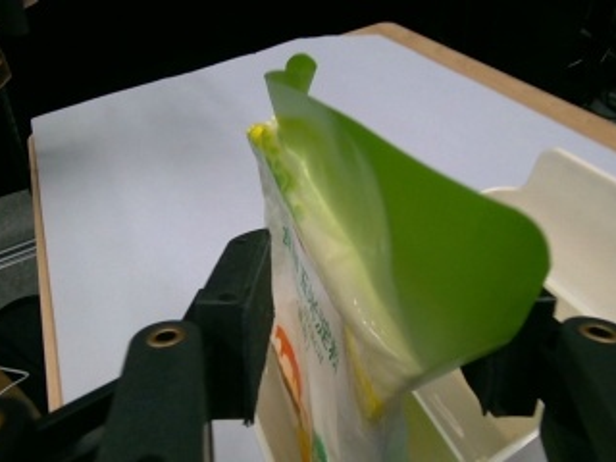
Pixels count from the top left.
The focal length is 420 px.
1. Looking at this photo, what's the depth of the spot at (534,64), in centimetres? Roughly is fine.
151 cm
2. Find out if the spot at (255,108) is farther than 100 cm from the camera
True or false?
false
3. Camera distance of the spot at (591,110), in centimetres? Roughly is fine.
164 cm
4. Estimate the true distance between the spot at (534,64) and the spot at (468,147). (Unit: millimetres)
1376 mm
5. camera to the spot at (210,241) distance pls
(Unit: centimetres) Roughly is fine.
36 cm
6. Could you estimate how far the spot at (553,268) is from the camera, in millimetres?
287 mm
